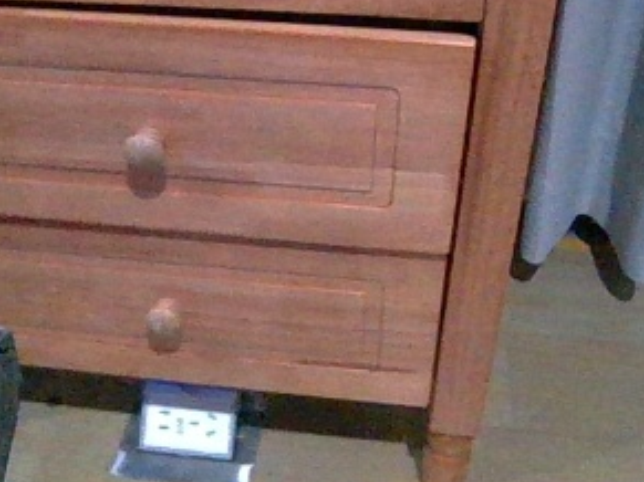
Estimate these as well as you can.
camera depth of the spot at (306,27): 49 centimetres
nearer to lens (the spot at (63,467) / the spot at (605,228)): The spot at (63,467)
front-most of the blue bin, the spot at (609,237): No blue bin in view
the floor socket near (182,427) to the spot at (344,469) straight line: 14 centimetres
